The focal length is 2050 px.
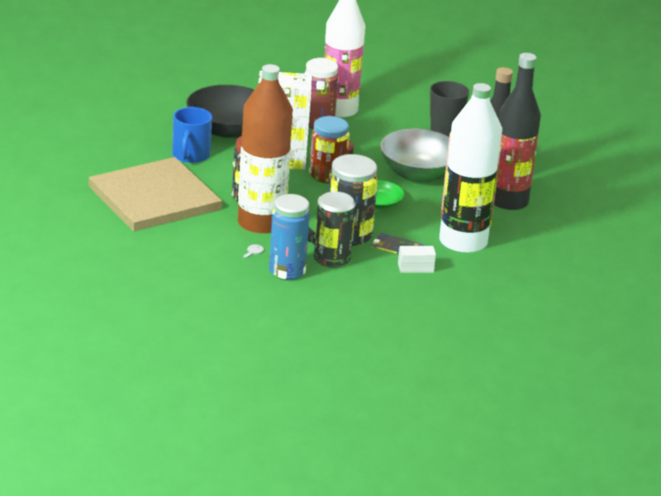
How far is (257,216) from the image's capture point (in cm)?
369.8

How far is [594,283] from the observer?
3.648m

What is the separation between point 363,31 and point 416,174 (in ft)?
1.171

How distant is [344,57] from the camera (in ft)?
13.308

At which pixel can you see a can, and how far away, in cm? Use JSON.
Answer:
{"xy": [334, 229], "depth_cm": 358.7}

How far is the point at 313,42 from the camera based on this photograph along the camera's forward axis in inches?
173.60

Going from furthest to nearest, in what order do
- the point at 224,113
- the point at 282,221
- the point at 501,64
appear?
the point at 501,64
the point at 224,113
the point at 282,221

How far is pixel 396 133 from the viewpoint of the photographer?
3.970 m

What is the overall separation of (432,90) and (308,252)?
21.24 inches

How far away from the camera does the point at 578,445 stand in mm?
3233

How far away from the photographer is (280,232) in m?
3.537

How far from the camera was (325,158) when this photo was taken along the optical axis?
3856 mm

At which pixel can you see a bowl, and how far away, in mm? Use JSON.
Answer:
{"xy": [416, 154], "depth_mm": 3987}

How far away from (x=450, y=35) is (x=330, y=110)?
1.787 feet

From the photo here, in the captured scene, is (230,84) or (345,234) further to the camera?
(230,84)

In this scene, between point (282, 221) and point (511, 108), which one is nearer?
point (282, 221)

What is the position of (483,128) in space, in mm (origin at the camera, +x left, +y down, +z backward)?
(-268, -209, -3590)

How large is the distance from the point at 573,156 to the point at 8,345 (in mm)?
1269

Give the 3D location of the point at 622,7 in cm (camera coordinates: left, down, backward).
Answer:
(-66.6, -54.7, -467.8)
